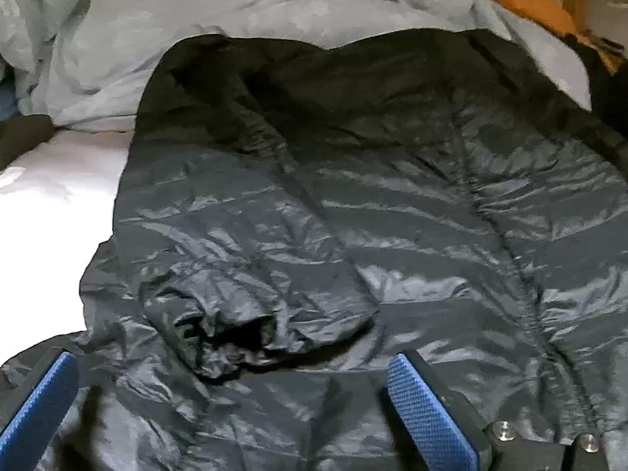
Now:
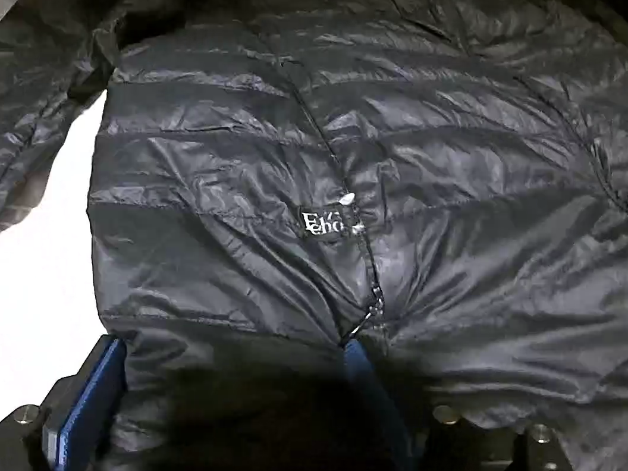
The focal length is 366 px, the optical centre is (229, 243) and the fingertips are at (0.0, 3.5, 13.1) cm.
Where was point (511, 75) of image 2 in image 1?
[487, 217]
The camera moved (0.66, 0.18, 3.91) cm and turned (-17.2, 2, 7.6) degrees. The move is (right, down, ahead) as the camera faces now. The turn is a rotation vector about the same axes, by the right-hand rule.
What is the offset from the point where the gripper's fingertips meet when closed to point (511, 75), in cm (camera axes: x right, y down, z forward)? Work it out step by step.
Match in image 1: (487, 217)
Lens distortion: too large to triangulate
Depth by eye ≈ 18.3 cm
Right of the camera ≈ 20.3 cm
Down from the camera ≈ -12.1 cm
Offset = (right, down, depth) − fingertips = (20.3, -12.1, 18.3) − (0.0, 3.5, 13.1) = (20.3, -15.6, 5.2) cm
Would the fingertips close on that exact spot? no
